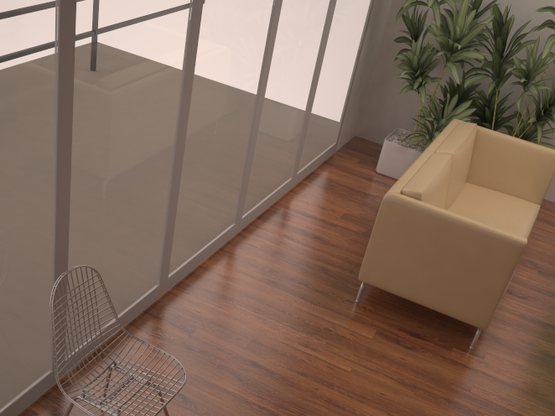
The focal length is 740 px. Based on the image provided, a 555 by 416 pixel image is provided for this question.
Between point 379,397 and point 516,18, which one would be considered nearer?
point 379,397

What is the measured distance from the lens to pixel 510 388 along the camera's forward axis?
4.43 metres

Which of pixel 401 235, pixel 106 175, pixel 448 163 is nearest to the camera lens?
pixel 106 175

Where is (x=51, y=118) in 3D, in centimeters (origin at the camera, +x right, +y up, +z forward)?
(-90, 36, 298)

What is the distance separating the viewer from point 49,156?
3.04 m

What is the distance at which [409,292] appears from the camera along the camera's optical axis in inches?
187

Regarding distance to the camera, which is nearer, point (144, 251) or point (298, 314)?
point (144, 251)

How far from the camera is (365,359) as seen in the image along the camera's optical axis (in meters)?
4.40

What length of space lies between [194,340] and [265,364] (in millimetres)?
440

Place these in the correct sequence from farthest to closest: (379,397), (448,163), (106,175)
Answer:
1. (448,163)
2. (379,397)
3. (106,175)

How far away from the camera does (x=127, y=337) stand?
163 inches

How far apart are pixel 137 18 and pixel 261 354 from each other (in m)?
1.97

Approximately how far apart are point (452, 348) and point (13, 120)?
308cm

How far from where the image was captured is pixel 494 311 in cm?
458

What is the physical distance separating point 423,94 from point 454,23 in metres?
0.60

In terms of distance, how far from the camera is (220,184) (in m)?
4.84

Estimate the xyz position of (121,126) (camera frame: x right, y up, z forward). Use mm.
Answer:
(-726, 377, 3483)

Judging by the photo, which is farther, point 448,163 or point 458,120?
point 458,120

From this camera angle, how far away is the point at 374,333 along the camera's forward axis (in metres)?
4.66

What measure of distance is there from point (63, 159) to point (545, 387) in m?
3.15

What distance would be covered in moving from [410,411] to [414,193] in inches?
52.4

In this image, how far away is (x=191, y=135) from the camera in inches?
166

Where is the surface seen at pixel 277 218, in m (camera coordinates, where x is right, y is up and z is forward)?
(0.00, -0.08, 5.79)
